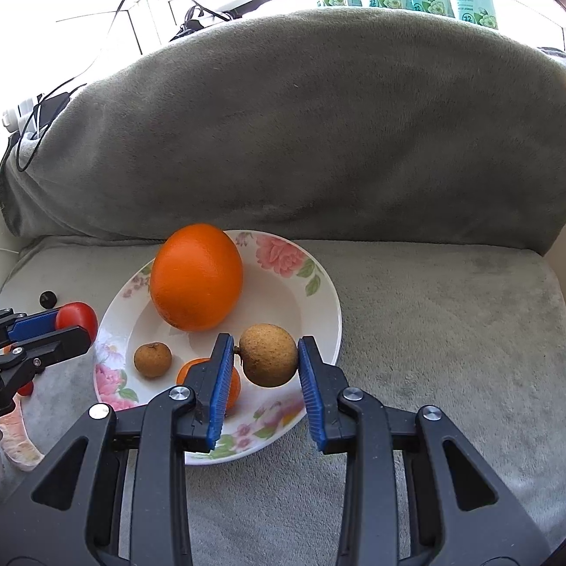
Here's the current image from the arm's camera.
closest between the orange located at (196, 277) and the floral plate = The orange
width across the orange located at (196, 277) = 6 cm
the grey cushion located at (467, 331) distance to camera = 15 cm
